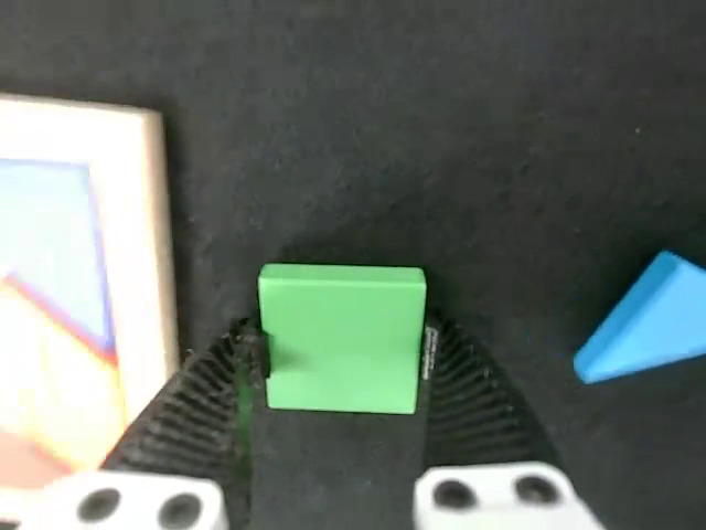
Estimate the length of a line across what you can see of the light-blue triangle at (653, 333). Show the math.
Real size ~ 2.0 cm
Edges: (617, 304), (685, 359)
Apparent size = sqrt((685 - 617)**2 + (359 - 304)**2) = 87 px
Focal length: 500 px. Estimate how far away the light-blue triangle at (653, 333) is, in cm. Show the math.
Distance = focal length * real size / apparent size = 500 * 2.0 / 87 = 11.5 cm
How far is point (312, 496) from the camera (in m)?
0.150
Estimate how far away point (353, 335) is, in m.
0.115
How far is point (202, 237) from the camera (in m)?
0.116
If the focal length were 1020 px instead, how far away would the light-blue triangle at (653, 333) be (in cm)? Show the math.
Distance = focal length * real size / apparent size = 1020 * 2.0 / 87 = 23.4 cm
